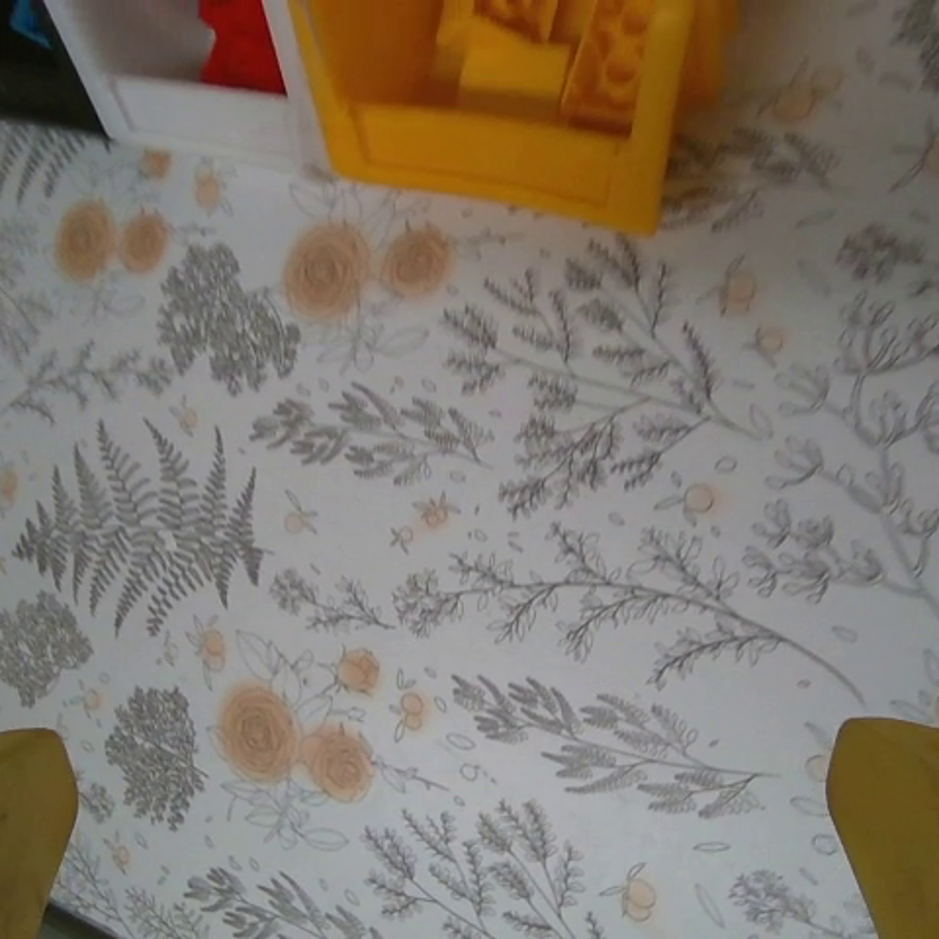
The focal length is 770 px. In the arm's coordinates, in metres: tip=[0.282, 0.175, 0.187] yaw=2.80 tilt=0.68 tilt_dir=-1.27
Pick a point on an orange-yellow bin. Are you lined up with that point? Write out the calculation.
Orange-yellow bin: at (368, 49)
Going straight down, the gripper lands at: (676, 617)
Gap right in the picture: about -0.083 m
Gap up in the picture: about 0.190 m
Picture right, in the arm's axes = (cos(yaw), sin(yaw)) = (cos(2.80), sin(2.80)) = (-0.942, 0.335)
Picture up, in the arm's axes = (-sin(yaw), cos(yaw)) = (-0.335, -0.942)
Move = gap right * picture right + gap up * picture up = -0.083 * (-0.942, 0.335) + 0.190 * (-0.335, -0.942) = (0.015, -0.207) m
New position = tip + move = (0.282, 0.175) + (0.015, -0.207) = (0.297, -0.032) m
Distance to move = sqrt(0.015^2 + (-0.207)^2) = 0.208 m
Lined up (within 0.02 m)? 0.208 >= 0.02, so no
